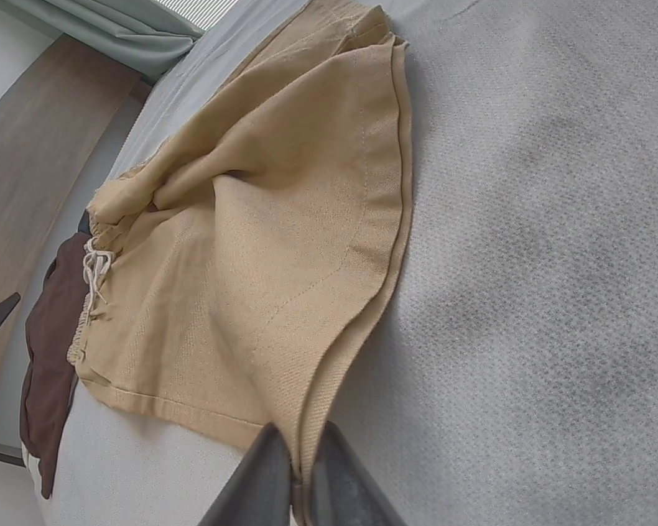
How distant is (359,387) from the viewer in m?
0.11

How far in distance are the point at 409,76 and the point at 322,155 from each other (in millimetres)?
66

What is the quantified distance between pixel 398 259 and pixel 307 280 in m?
0.04

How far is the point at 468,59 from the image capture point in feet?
0.43

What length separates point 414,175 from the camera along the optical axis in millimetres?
132

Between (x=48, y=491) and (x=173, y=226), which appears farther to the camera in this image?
(x=48, y=491)

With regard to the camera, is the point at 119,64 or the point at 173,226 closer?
the point at 173,226

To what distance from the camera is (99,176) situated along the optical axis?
3.072ft

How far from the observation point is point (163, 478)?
16.3cm

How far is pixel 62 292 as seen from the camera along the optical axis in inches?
16.33

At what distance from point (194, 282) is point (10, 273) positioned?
92.1 centimetres

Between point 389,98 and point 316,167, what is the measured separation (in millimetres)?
47

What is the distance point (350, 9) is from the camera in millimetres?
235

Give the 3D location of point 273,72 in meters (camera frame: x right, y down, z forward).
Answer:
(-0.032, -0.115, 0.174)

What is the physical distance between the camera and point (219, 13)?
98.3cm

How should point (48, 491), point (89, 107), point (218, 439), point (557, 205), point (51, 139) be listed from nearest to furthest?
point (557, 205) → point (218, 439) → point (48, 491) → point (51, 139) → point (89, 107)

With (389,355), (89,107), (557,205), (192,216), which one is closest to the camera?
(557,205)

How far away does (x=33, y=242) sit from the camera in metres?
0.72

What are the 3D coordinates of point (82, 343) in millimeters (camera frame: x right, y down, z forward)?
(-304, 104, 328)

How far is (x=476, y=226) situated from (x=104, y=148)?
128.5cm

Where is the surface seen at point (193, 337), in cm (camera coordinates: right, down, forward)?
(-8.2, 4.6, 18.3)

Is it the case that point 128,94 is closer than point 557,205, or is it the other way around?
point 557,205

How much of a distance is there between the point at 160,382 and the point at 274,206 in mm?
141
